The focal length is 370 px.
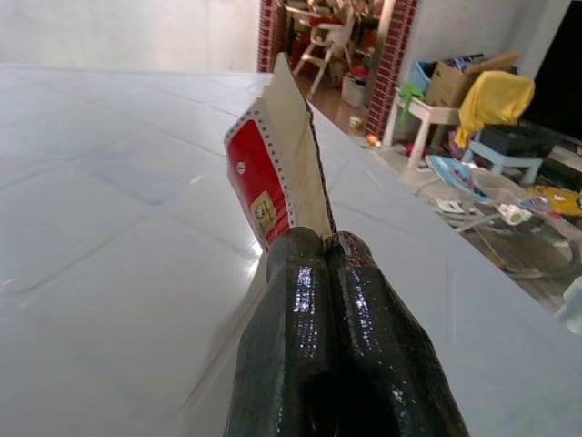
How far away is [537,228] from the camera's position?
1.35m

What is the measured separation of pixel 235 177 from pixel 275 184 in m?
0.04

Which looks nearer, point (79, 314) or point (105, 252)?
point (79, 314)

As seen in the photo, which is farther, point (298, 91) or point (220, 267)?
point (220, 267)

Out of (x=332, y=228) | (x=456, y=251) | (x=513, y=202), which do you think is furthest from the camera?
(x=513, y=202)

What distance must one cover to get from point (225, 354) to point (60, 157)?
277mm

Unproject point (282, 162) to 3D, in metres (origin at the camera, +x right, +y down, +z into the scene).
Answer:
(-0.005, -0.024, 0.160)

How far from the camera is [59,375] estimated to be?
168 mm

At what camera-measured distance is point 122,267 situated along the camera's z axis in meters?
0.23

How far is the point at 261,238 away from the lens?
200mm

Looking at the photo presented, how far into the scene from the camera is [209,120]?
0.49 m

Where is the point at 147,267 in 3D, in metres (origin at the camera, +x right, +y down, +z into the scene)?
(-0.093, 0.031, 0.235)

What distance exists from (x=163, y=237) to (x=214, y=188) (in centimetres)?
8.2

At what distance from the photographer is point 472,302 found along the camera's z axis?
0.779 feet

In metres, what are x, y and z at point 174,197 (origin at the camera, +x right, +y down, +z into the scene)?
(-0.101, -0.018, 0.312)

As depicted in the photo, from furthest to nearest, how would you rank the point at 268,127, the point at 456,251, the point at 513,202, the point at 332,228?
the point at 513,202 → the point at 456,251 → the point at 268,127 → the point at 332,228

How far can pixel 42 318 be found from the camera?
0.19 meters

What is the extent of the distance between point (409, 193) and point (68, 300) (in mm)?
292

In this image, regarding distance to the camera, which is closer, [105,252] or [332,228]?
[332,228]

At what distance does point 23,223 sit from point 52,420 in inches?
6.38

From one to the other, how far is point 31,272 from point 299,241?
0.675 ft

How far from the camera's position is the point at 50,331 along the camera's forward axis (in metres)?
0.19

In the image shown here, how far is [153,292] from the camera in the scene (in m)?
0.22
